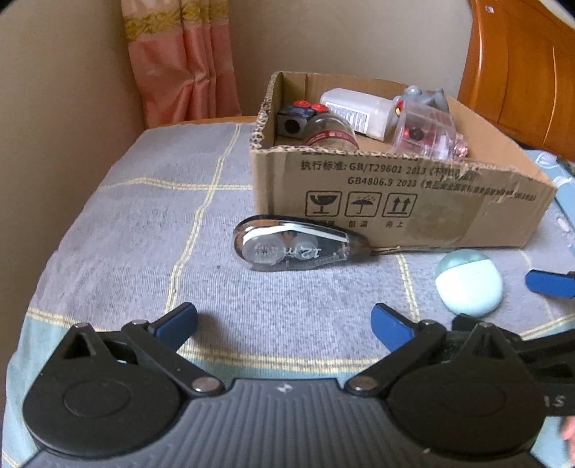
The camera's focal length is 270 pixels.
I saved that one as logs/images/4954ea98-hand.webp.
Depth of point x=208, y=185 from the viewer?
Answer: 9.1 in.
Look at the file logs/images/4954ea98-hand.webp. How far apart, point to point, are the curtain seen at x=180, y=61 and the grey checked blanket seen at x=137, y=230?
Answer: 17.8 in.
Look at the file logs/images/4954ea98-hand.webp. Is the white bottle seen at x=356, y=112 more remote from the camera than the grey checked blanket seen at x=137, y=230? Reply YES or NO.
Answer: YES.
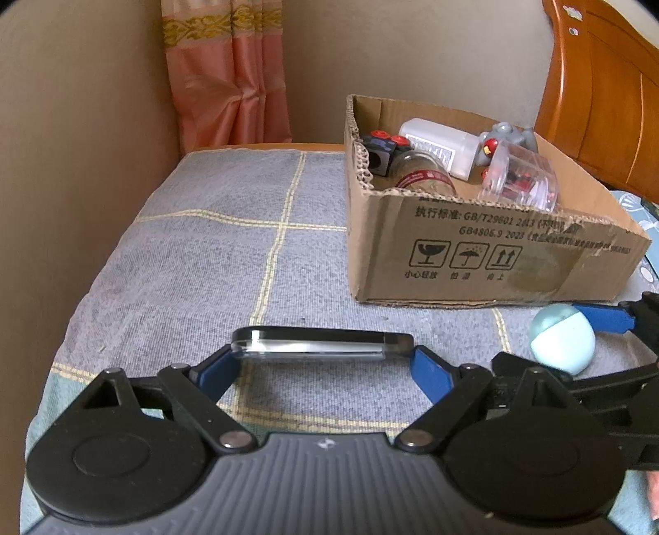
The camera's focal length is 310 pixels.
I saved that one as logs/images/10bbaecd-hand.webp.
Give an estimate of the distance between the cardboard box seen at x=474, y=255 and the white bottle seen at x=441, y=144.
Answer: 6.8 in.
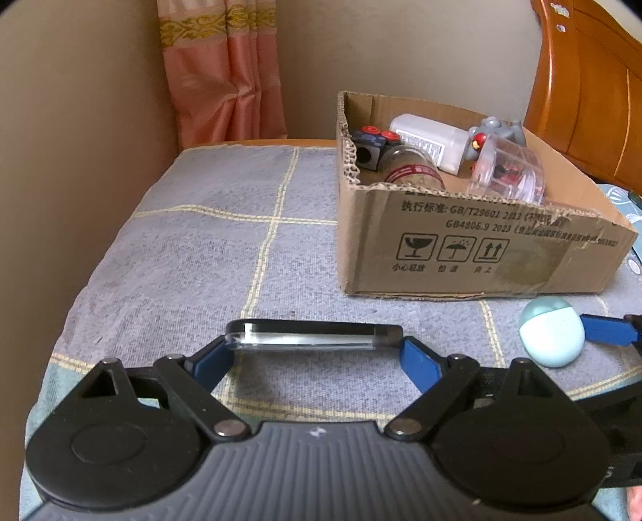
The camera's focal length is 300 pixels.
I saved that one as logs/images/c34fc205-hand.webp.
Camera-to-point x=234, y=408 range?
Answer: 5.1 in.
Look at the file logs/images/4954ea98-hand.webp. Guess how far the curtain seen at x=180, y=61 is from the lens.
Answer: 17.1 in.
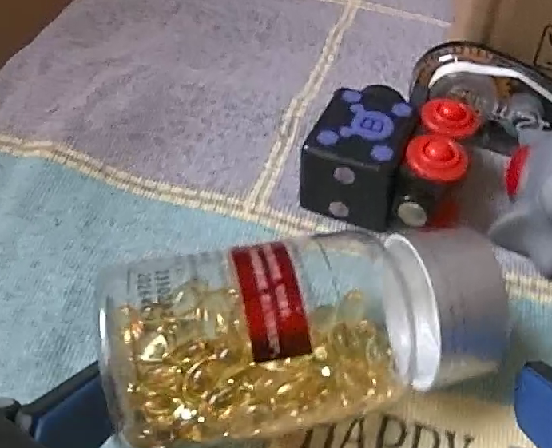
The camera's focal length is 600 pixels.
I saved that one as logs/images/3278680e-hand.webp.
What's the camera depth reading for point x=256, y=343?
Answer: 4.8 in.
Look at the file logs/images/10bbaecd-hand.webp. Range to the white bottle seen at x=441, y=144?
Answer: 10.7 in.
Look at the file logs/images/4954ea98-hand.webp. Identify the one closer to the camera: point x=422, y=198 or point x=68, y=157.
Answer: Point x=422, y=198.
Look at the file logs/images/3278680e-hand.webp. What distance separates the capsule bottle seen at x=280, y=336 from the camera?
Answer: 4.8 in.
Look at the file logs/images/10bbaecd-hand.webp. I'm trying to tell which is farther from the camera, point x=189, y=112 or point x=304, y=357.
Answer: Point x=189, y=112.
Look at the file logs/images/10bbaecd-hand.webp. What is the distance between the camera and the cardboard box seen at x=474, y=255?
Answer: 6.0 in.
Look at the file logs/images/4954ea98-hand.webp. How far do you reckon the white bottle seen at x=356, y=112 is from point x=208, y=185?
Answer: 7.1 in.
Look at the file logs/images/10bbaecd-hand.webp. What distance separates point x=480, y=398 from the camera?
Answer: 3.0 in.
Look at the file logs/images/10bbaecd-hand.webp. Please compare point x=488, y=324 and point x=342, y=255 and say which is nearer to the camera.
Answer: Point x=488, y=324.
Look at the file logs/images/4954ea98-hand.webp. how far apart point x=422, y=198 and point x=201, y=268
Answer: 5.8 in.
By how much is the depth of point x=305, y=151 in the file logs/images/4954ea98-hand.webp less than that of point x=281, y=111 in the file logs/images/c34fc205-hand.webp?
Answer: 19.6 in.
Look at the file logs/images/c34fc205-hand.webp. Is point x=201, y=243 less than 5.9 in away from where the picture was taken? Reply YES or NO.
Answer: NO.
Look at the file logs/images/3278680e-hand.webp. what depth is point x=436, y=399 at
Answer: 6.0 in.
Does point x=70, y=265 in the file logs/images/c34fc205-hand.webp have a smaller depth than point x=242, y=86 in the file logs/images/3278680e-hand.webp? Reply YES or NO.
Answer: NO.
